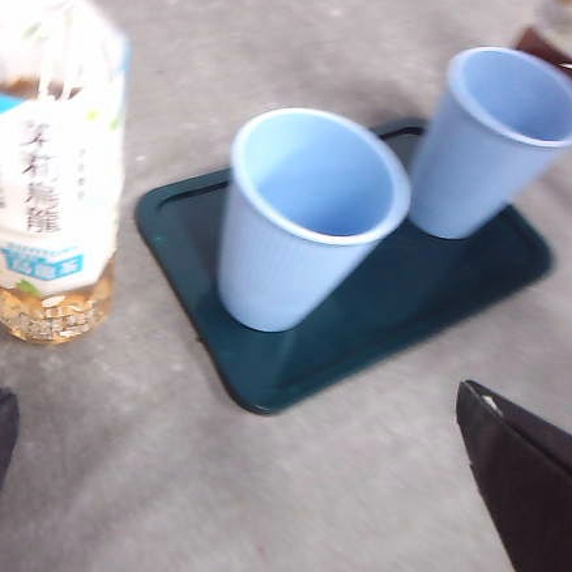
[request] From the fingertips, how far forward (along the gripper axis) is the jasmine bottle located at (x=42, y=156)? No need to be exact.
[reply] 10 centimetres
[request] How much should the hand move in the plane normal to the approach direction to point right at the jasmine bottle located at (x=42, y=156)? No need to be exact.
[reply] 7 centimetres left; 3 centimetres up
